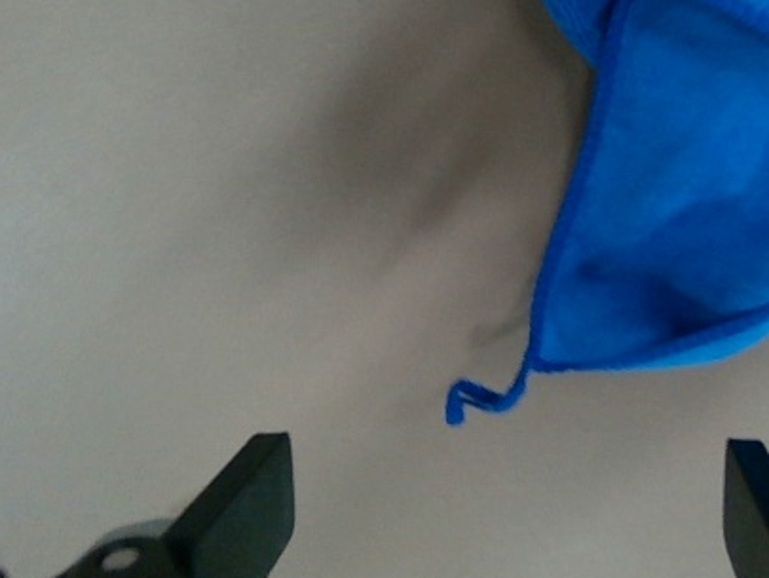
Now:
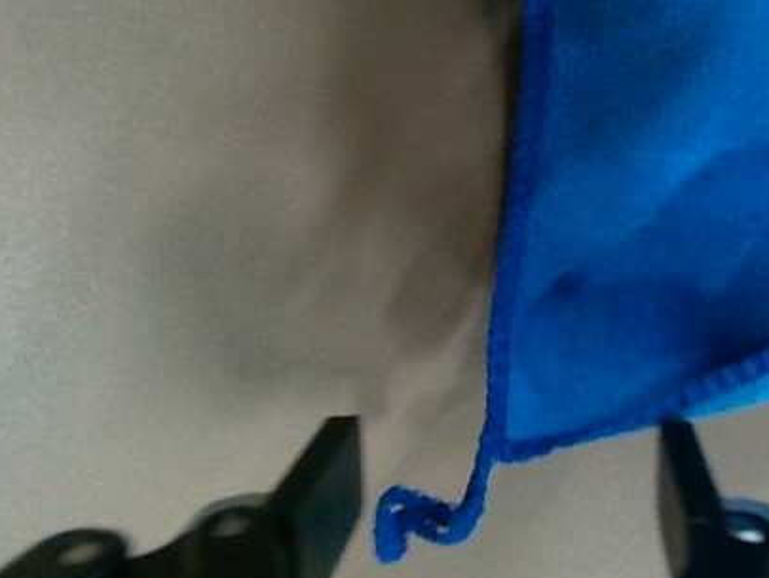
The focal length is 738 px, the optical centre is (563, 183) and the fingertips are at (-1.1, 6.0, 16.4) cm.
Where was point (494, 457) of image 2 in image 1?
[531, 368]
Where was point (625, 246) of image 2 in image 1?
[627, 251]
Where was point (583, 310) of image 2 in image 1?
[594, 290]
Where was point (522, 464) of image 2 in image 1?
[547, 375]
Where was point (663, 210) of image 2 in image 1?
[654, 233]
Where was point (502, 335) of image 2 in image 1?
[541, 298]
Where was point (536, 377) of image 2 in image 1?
[560, 327]
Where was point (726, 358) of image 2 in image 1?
[680, 332]
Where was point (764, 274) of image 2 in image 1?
[710, 280]
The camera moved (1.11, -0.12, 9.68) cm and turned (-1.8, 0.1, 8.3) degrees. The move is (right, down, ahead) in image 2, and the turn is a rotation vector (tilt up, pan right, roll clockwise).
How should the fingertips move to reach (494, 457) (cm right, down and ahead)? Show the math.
Same point in image 1: (531, 368)
Lens distortion: small
Corrected for the turn = (531, 368) rotated by (1.8, -0.1, -8.3) degrees = (555, 346)
Disparity in y = 346 - 457 = -111 px
Pixels from centre = 346 - 183 = 163 px
Depth = (focal length * move down - pixels from centre * move ahead) / disparity = (738 * (-0.12) - 163 * 9.68) / (-111) = (-88.56 - 1577.84) / (-111) = -1666.4 / (-111) = 15.0 cm
Right of the camera = (x - centre x) * depth / focal length = (494 - 563) * 15.0 / 738 = -1.4 cm
Down from the camera = (y - centre y) * depth / focal length = (457 - 183) * 15.0 / 738 = 5.6 cm
From the fingertips = (right, down, depth) - fingertips = (-1.4, 5.6, 15.0) - (-1.1, 6.0, 16.4) = (-0.3, -0.4, -1.4) cm
Between the fingers? yes
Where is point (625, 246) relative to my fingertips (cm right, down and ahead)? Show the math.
Same point in image 1: (627, 251)
Lens distortion: small
Corrected for the turn = (627, 251) rotated by (1.8, -0.1, -8.3) degrees = (633, 218)
Disparity in y = 218 - 246 = -28 px
Pixels from centre = 218 - 183 = 35 px
Depth = (focal length * move down - pixels from centre * move ahead) / disparity = (738 * (-0.12) - 35 * 9.68) / (-28) = (-88.56 - 338.8) / (-28) = -427.36 / (-28) = 15.3 cm
Right of the camera = (x - centre x) * depth / focal length = (625 - 563) * 15.3 / 738 = 1.3 cm
Down from the camera = (y - centre y) * depth / focal length = (246 - 183) * 15.3 / 738 = 1.3 cm
From the fingertips = (right, down, depth) - fingertips = (1.3, 1.3, 15.3) - (-1.1, 6.0, 16.4) = (2.4, -4.7, -1.1) cm
Between the fingers? no
